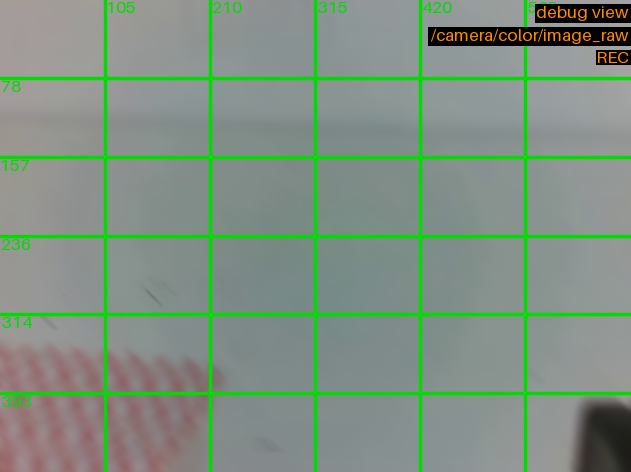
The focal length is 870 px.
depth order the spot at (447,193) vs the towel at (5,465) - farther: The spot at (447,193).
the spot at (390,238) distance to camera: 0.549 m.
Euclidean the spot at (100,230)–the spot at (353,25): 0.262 m.
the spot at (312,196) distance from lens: 0.608 m.
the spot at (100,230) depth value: 0.554 m.
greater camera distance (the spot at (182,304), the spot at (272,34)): The spot at (272,34).
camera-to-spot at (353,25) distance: 0.681 m.
